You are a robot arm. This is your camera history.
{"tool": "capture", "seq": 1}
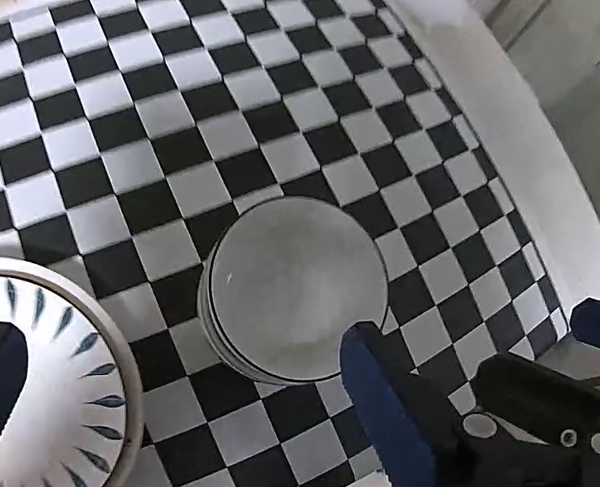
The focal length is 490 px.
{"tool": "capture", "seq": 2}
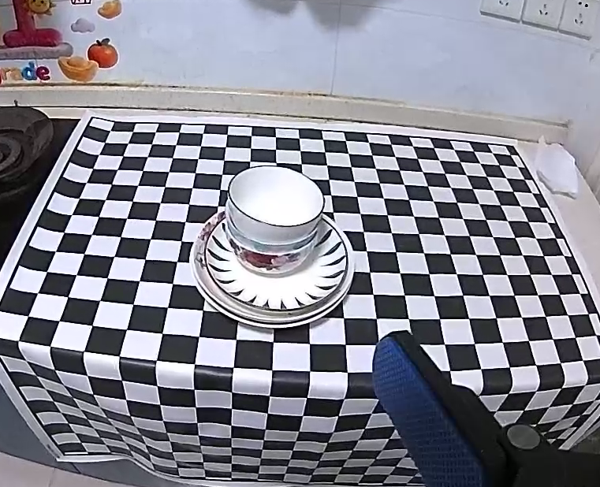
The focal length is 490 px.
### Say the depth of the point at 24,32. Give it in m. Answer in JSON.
{"answer_m": 0.750}

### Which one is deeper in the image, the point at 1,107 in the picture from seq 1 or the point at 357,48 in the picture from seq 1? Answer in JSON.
{"answer": "point at 357,48 in the picture from seq 1"}

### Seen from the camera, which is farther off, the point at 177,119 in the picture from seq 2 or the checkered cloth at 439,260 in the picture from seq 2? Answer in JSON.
{"answer": "point at 177,119 in the picture from seq 2"}

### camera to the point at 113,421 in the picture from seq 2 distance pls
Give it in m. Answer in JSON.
{"answer_m": 0.591}

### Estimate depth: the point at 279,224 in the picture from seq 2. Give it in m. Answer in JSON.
{"answer_m": 0.516}

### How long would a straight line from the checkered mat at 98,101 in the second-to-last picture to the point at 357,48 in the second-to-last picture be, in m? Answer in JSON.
{"answer_m": 0.273}

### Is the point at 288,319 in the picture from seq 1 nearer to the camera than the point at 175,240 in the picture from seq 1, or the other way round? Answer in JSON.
{"answer": "point at 288,319 in the picture from seq 1"}

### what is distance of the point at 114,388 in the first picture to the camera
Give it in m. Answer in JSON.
{"answer_m": 0.290}

